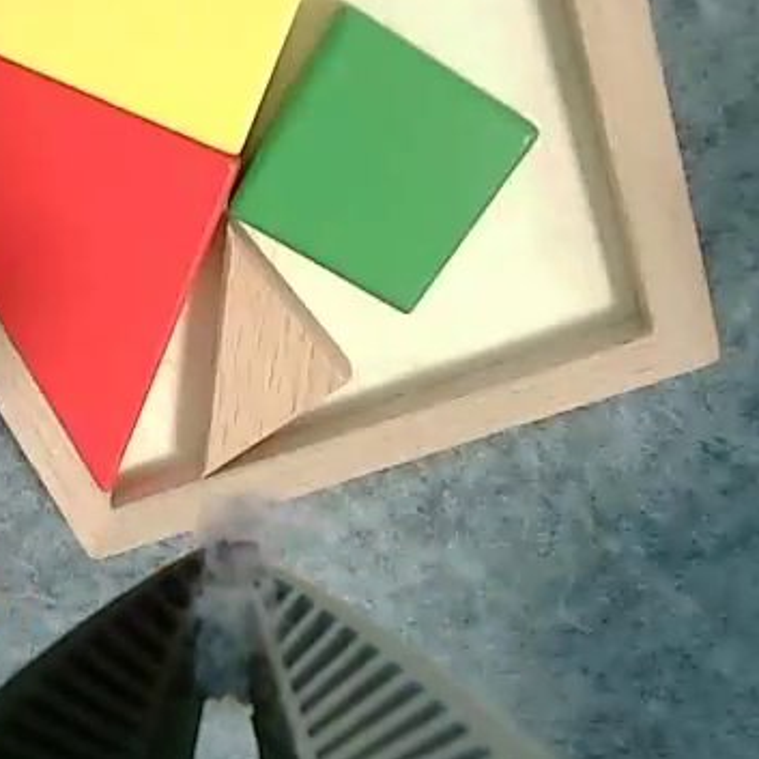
Regarding the picture, is the red triangle @ <80, 211> down or up from the plain wooden triangle @ <282, 364>? Answer: Up.
The plain wooden triangle @ <282, 364> stays where it is. Does the red triangle @ <80, 211> need to be moved left or right to reach it? Answer: Right.
Is the green square too wide to fit between gripper fingers opened all the way to 50 mm? Answer: No.
To put the red triangle @ <80, 211> where the green square is, should it go right or left in the photo? Answer: Right.
The yellow triangle @ <158, 13> is the destination. Which way should the green square be pushed: left or right? Answer: Left.
